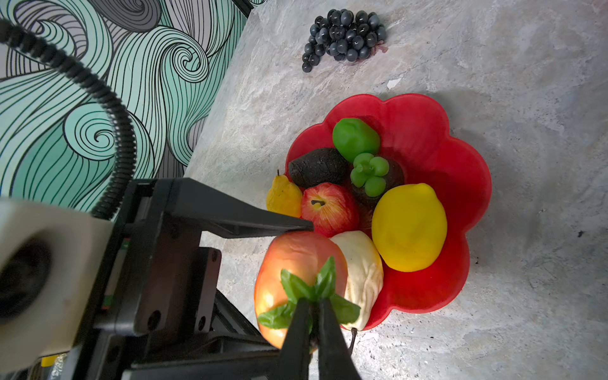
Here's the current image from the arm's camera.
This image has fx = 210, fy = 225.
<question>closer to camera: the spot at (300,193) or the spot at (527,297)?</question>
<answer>The spot at (527,297).</answer>
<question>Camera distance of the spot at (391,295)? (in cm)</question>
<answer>Roughly 20.4 centimetres.</answer>
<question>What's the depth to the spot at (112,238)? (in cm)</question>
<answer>Roughly 10.3 centimetres.</answer>
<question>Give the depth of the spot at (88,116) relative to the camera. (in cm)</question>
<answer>Roughly 50.5 centimetres.</answer>
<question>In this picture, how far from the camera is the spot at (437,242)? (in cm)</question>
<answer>Roughly 18.1 centimetres.</answer>
